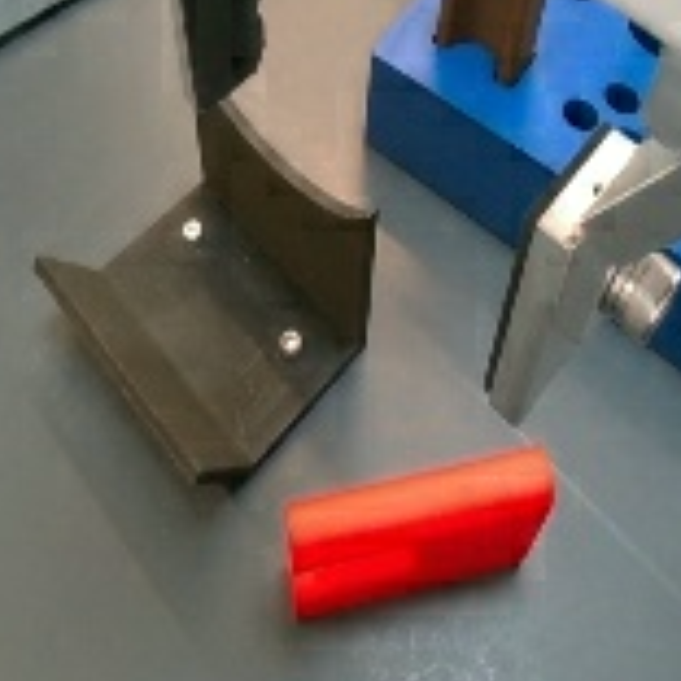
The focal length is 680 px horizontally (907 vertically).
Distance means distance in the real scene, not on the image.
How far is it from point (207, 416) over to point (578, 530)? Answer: 17.1 centimetres.
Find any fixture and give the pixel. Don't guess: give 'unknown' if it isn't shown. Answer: (216, 325)
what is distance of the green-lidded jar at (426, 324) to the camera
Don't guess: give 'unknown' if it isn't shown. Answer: unknown
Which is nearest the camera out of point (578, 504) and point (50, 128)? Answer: Point (578, 504).
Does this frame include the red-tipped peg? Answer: No.
